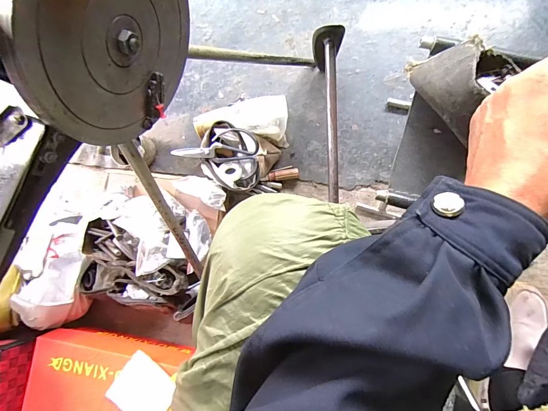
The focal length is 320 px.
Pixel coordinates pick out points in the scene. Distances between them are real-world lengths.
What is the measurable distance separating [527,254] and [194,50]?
0.367 meters

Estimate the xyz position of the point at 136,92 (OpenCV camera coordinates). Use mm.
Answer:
(-128, -105, 301)

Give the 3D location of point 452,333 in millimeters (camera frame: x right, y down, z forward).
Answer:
(89, 64, 161)

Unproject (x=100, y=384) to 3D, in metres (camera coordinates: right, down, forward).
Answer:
(-0.297, 0.307, 0.552)

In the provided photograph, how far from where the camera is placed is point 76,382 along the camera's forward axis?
560 millimetres

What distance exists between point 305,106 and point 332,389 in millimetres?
588

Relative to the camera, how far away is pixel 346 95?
0.671m

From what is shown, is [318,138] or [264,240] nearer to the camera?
[264,240]

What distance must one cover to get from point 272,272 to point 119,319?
23.83 inches

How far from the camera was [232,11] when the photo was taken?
2.310 feet

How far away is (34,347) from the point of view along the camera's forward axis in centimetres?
58.6

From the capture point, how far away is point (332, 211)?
26.8cm

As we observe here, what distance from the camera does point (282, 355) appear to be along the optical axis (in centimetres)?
20.1

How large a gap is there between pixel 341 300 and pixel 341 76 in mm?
597

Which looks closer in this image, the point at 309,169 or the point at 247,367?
the point at 247,367

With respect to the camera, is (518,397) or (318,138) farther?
(318,138)

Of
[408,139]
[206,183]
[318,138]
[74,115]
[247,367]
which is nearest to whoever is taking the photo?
[247,367]

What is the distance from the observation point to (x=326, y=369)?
187 mm

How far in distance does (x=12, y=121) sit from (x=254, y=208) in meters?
0.206

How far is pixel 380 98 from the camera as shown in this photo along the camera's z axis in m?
0.661

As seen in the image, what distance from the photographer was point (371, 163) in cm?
65.8

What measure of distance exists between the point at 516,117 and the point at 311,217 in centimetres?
15.1

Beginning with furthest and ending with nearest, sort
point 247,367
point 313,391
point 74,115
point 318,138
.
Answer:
point 318,138
point 74,115
point 247,367
point 313,391
